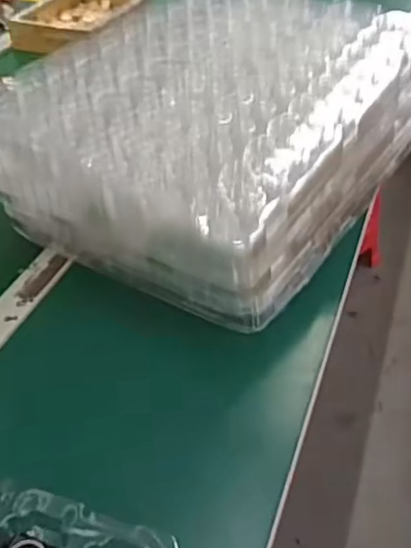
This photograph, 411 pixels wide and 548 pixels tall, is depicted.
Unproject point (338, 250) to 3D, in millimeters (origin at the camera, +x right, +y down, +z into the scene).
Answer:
(153, -27, 713)

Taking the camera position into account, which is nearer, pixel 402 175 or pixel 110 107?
pixel 110 107

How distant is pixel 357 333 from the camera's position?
1.555 m

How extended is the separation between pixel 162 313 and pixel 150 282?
40 mm

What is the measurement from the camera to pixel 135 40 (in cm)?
78.2

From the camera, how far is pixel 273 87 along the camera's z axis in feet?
2.365

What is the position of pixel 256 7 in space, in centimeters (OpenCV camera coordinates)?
(7.2, -37.1, 87.1)

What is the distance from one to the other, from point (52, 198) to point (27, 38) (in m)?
0.686

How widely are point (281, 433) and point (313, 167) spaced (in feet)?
0.869

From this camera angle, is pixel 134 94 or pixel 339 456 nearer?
pixel 134 94

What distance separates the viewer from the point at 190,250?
575mm

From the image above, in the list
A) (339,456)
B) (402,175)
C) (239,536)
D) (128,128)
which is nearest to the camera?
(239,536)

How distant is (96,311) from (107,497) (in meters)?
0.179

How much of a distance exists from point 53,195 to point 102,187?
7.7cm

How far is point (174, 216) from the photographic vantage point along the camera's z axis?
569 millimetres

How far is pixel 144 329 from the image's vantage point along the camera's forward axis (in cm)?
62.7

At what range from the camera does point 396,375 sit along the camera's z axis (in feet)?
5.005

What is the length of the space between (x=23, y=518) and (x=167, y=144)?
375 mm

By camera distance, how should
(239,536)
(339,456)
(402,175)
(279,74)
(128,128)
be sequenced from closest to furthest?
(239,536), (128,128), (279,74), (339,456), (402,175)

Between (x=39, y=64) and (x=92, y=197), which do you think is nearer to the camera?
(x=92, y=197)

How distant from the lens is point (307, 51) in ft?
2.544

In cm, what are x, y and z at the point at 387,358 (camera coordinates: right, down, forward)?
(46.4, 21.6, 157.8)

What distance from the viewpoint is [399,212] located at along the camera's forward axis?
2.313m
